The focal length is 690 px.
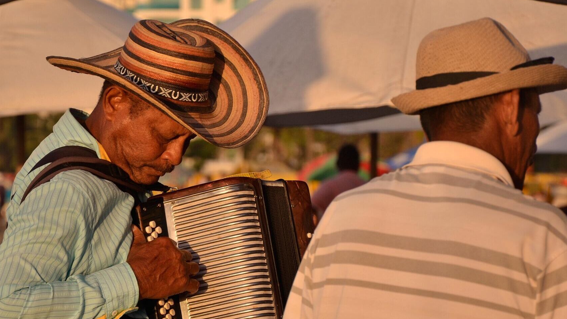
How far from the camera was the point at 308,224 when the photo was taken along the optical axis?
102 inches

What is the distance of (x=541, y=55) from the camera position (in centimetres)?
330

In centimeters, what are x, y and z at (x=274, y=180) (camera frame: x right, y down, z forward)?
(-3, 8, 260)

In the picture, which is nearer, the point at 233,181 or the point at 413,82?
the point at 233,181

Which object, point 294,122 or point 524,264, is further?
point 294,122

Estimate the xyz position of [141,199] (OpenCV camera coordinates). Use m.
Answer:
(-0.50, 0.14, 2.41)

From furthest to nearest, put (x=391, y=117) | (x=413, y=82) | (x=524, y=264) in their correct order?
(x=391, y=117)
(x=413, y=82)
(x=524, y=264)

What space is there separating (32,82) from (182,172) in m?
26.4

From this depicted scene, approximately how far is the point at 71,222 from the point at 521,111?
1.20 meters

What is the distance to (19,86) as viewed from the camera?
4.06 m

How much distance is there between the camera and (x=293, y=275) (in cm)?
252

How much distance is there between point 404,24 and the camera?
11.6 feet

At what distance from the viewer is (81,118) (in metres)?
2.35

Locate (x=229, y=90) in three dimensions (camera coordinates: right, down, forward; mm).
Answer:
(-201, -256, 2583)

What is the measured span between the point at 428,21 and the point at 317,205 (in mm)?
3402

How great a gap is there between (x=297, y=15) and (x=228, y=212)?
1774 mm

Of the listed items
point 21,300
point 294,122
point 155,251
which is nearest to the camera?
point 21,300

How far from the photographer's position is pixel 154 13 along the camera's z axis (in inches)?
3040

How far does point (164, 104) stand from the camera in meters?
2.17

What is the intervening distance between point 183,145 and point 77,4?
2740 millimetres

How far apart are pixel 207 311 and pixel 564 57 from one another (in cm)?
208

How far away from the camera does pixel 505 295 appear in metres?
1.41

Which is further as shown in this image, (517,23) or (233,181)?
(517,23)
